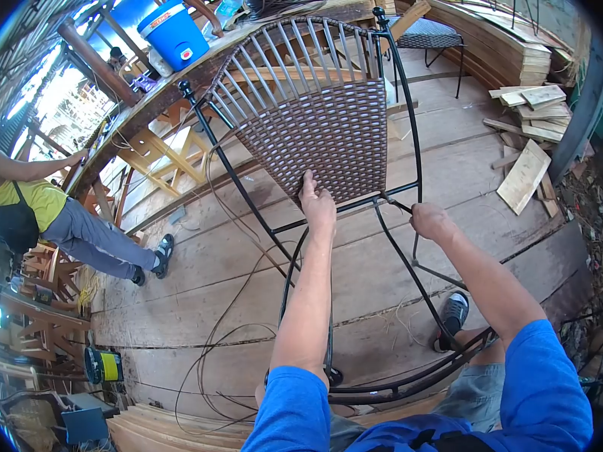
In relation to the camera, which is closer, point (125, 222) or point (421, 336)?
point (421, 336)

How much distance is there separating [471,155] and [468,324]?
81.2 cm

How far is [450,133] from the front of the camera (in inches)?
38.39

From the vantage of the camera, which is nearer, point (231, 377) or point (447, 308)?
point (447, 308)

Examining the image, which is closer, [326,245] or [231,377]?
[326,245]

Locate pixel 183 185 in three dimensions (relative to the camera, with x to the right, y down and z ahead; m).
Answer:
(-0.820, -0.285, 1.457)

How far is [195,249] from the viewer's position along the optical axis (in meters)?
1.193

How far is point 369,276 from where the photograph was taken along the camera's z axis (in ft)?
2.858

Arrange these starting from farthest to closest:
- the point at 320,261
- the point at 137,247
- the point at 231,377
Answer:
the point at 137,247 → the point at 231,377 → the point at 320,261

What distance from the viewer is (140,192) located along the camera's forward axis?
163.1cm

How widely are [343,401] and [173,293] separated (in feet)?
3.858

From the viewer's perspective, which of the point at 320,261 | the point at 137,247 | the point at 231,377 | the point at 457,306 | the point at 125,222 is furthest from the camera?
the point at 125,222

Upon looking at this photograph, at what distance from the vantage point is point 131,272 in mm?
1214

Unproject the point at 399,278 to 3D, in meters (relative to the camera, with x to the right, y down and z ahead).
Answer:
(0.391, 0.209, 0.853)

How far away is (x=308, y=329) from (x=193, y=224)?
1.180 meters

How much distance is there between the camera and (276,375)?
0.891ft

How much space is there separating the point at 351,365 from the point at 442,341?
1.182 ft

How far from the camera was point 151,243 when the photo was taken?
135.7 cm

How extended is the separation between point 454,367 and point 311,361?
249 mm

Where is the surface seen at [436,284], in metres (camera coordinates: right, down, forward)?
(0.535, 0.229, 0.786)

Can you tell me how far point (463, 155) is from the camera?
90.9cm

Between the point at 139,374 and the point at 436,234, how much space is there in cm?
173.4

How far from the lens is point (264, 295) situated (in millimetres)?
990
